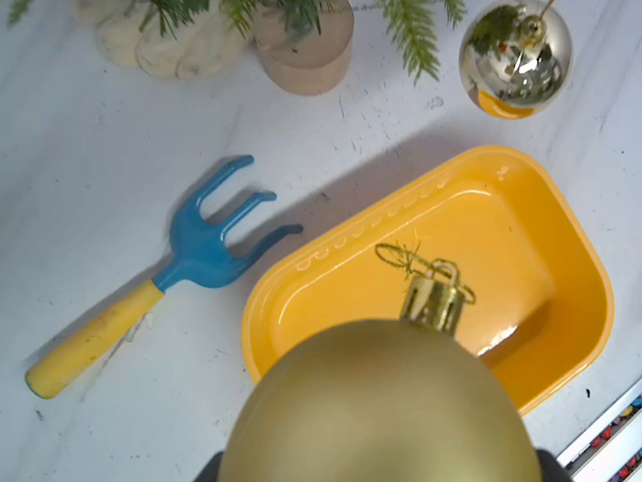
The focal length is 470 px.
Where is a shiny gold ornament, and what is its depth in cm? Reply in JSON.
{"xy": [517, 56], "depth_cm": 23.8}
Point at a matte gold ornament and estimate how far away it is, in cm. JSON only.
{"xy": [379, 414], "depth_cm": 6.8}
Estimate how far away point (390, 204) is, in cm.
33.2
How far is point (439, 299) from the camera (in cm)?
8.9
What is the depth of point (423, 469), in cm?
6.4
